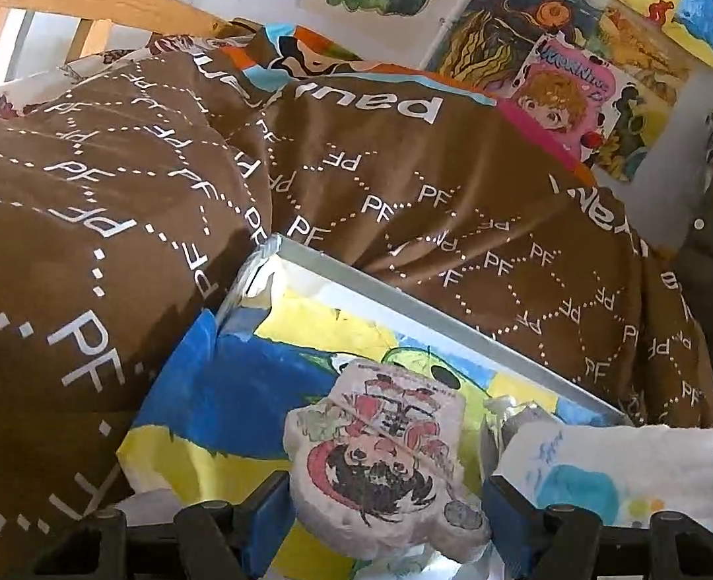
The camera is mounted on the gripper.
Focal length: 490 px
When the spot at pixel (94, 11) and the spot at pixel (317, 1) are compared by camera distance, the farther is the spot at pixel (317, 1).
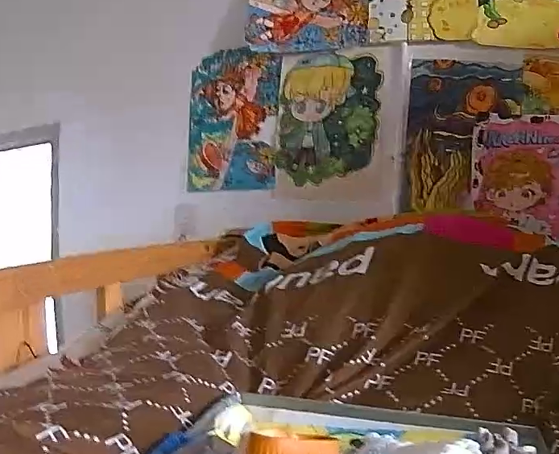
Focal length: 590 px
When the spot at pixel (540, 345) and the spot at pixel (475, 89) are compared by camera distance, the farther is the spot at pixel (475, 89).
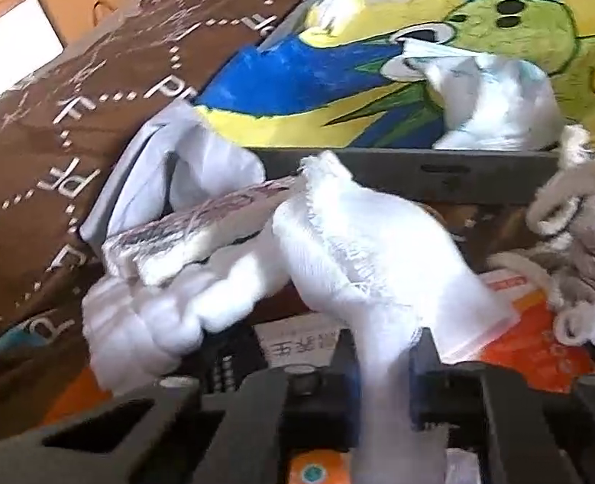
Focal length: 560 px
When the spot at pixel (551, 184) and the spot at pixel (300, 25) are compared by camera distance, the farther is the spot at pixel (300, 25).
